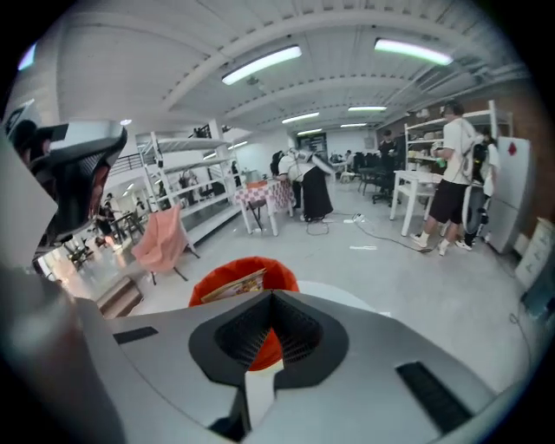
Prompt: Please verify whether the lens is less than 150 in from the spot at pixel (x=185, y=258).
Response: Yes

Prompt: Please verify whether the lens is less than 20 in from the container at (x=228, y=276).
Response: Yes

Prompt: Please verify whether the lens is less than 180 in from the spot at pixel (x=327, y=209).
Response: Yes

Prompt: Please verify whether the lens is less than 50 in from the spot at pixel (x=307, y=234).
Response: No

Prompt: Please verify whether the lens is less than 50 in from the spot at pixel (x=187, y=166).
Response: No

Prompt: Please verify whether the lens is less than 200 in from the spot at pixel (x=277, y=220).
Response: Yes

